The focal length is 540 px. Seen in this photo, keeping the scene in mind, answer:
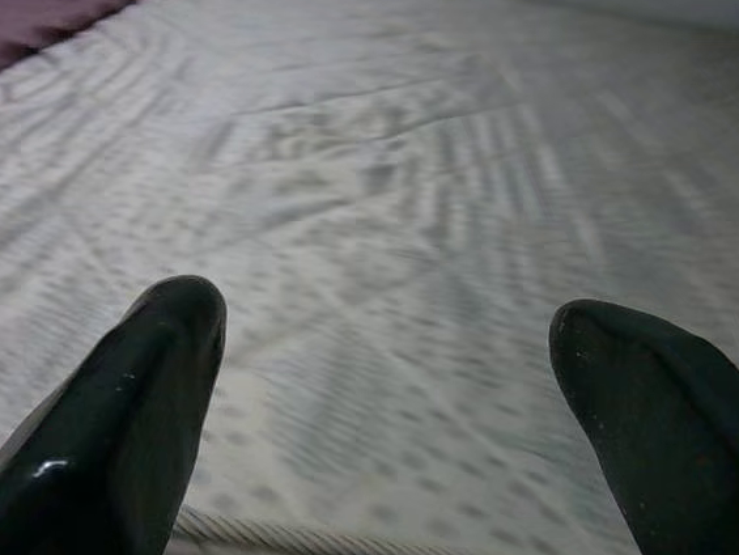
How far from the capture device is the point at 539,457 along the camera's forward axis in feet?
0.89

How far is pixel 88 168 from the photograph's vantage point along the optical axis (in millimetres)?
429

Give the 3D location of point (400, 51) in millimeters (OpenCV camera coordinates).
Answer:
(46, -332, 788)

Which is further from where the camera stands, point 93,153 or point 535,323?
point 93,153

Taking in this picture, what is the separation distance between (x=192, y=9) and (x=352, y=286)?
66.5 cm

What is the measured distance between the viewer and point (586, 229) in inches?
18.16

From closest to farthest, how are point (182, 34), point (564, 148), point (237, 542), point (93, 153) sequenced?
point (237, 542)
point (93, 153)
point (564, 148)
point (182, 34)

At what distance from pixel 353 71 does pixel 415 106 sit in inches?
4.76

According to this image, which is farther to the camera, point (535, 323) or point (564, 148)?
point (564, 148)

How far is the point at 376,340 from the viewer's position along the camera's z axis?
0.32 m

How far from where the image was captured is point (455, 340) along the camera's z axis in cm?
32.9

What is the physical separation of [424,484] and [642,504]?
0.617 feet

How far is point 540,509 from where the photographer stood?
0.818ft

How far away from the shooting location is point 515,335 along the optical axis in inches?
13.39

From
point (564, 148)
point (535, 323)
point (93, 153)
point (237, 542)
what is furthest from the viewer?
point (564, 148)

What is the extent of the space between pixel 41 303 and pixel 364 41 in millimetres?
645

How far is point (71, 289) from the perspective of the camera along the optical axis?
320 mm

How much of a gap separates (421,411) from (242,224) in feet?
0.66

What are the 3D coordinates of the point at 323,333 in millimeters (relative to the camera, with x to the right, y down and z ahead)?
(-28, 34, 319)

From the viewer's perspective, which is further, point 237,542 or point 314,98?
point 314,98

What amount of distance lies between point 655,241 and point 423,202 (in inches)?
8.08

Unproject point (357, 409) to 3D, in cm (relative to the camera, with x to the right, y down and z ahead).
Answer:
(-0.6, 7.0, 27.9)

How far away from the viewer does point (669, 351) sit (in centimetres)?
7.2
